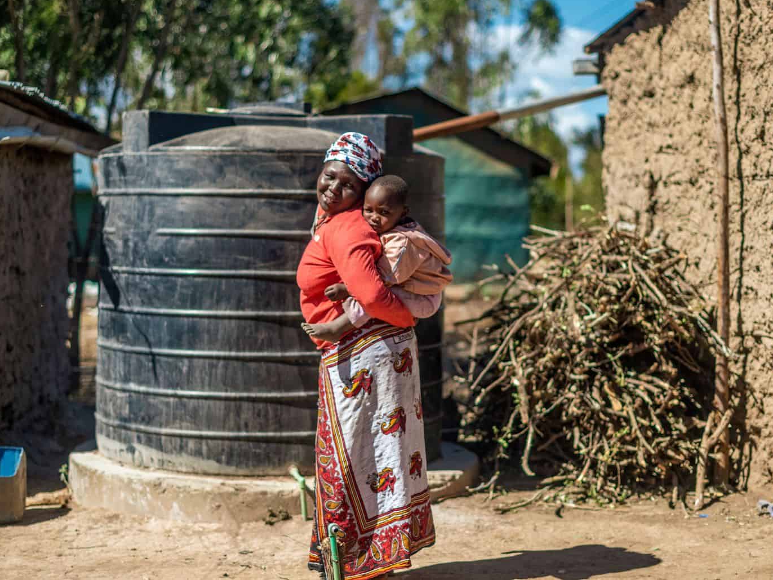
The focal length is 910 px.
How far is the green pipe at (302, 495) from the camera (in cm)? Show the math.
Edges: (293, 464), (308, 519)
Actual span ~ 29.5 cm
Apparent span = sqrt((308 - 293)**2 + (519 - 464)**2) = 57 px
Depth = focal length * actual span / apparent span = 910 * 29.5 / 57 = 471.0 cm
